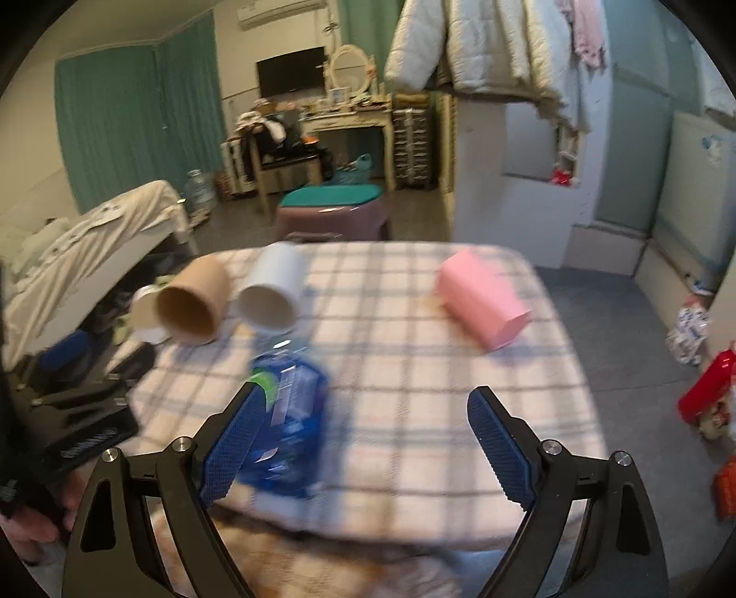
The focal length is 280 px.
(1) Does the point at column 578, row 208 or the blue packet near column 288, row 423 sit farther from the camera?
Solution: Out of the point at column 578, row 208 and the blue packet near column 288, row 423, the one further from the camera is the point at column 578, row 208.
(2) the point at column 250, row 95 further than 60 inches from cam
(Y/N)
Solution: Y
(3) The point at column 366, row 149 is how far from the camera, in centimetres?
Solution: Along the camera's viewing axis, the point at column 366, row 149 is 224.4 centimetres out.
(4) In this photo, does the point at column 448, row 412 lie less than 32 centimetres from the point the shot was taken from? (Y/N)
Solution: Y
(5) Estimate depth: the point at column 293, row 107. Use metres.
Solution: The range from the camera to the point at column 293, row 107 is 2.197 metres.
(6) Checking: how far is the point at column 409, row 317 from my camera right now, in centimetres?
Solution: In this image, the depth of the point at column 409, row 317 is roughly 31.2 centimetres.
